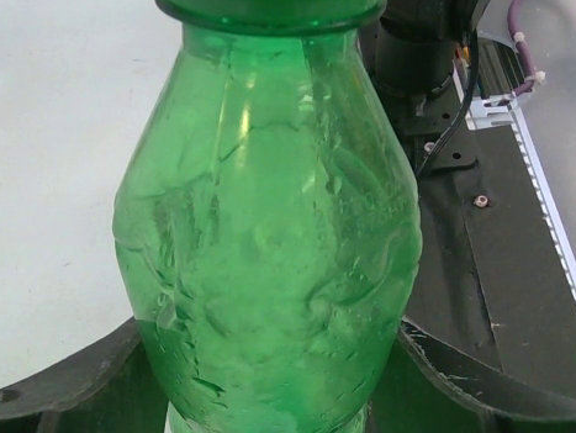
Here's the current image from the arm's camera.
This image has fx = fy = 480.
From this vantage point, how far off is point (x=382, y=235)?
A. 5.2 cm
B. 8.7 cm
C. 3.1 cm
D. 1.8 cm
B

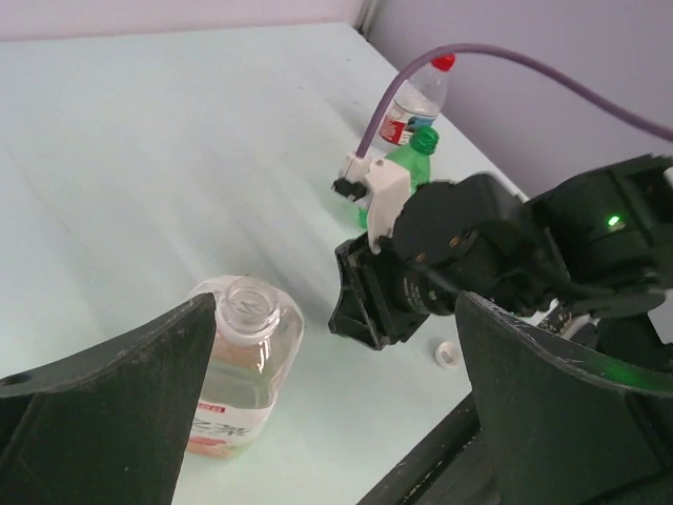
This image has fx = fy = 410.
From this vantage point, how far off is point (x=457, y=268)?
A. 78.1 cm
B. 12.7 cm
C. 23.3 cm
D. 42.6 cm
C

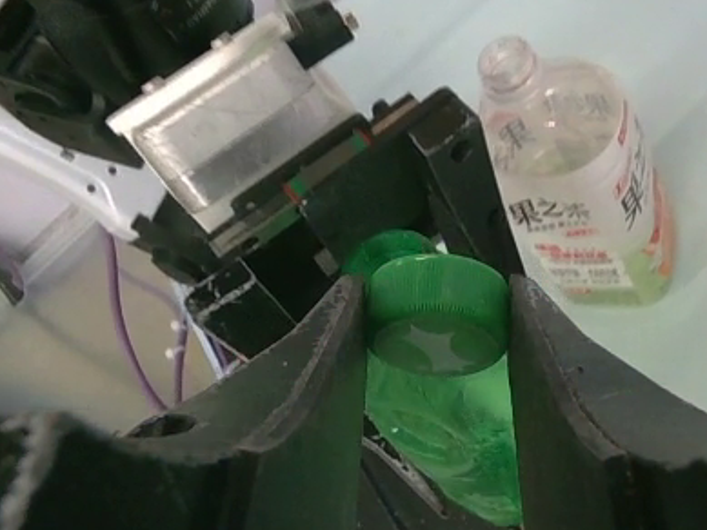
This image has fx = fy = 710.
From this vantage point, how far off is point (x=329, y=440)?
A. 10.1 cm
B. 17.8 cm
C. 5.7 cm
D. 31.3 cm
A

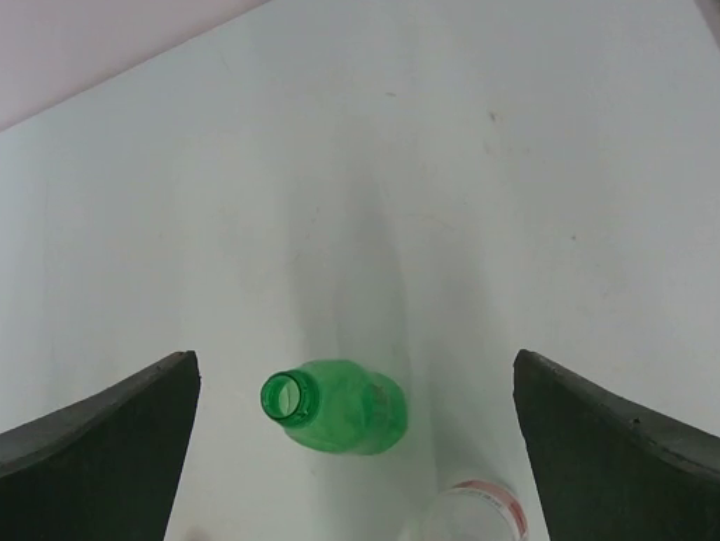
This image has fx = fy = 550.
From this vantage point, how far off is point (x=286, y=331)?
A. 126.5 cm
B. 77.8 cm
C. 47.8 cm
C

